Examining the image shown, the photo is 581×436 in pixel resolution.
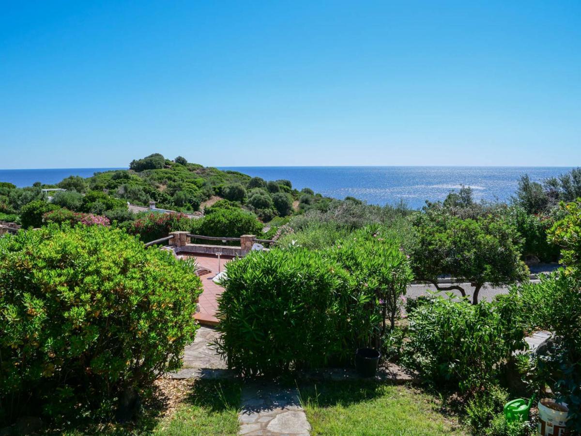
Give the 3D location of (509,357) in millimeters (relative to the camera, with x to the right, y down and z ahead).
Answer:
(2859, 1823, 4125)

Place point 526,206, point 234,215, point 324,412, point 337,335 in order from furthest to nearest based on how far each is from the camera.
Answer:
point 526,206 > point 234,215 > point 337,335 > point 324,412

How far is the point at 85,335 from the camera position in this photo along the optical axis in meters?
2.74

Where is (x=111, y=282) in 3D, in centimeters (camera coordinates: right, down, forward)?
(-168, 60, 295)

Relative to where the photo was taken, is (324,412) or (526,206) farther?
(526,206)

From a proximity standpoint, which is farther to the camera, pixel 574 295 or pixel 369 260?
pixel 369 260

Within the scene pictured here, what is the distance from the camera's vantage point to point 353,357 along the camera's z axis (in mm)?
4789

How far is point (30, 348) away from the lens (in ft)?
8.35

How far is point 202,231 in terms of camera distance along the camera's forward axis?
14.8 metres

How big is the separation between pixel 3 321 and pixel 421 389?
187 inches

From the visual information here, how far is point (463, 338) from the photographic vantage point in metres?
4.09

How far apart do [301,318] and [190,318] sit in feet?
4.60

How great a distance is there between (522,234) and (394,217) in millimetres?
5092

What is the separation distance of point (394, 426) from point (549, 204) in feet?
60.1

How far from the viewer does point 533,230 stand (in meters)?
13.3

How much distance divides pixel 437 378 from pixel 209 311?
4663 mm

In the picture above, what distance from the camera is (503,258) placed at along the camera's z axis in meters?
6.41

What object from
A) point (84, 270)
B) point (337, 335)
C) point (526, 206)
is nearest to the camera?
point (84, 270)

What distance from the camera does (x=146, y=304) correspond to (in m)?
3.21

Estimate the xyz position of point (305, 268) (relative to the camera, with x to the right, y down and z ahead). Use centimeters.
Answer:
(20, 67, 418)

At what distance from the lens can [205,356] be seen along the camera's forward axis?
524 cm

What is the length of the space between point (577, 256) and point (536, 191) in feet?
59.1

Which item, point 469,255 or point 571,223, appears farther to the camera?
point 469,255
